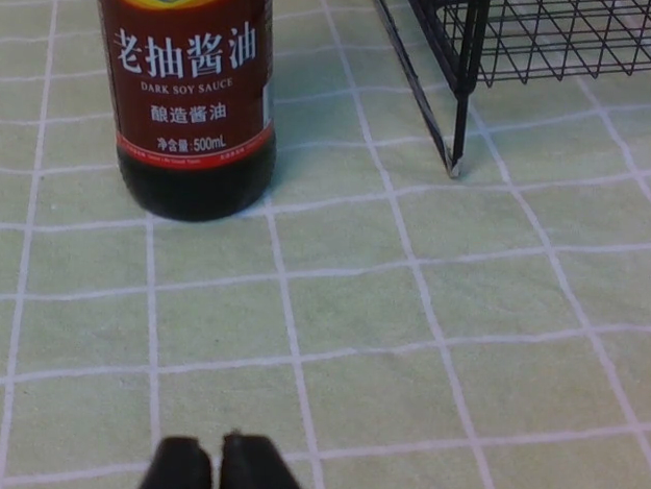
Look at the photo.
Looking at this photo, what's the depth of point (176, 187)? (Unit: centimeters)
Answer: Point (176, 187) sits about 35.6 cm away.
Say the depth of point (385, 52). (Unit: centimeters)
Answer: Roughly 46.9 cm from the viewpoint.
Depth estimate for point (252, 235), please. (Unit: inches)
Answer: Around 14.3 in.
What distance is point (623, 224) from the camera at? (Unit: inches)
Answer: Close to 14.7 in.
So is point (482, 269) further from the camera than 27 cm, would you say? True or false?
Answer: true
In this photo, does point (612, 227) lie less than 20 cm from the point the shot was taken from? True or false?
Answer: false
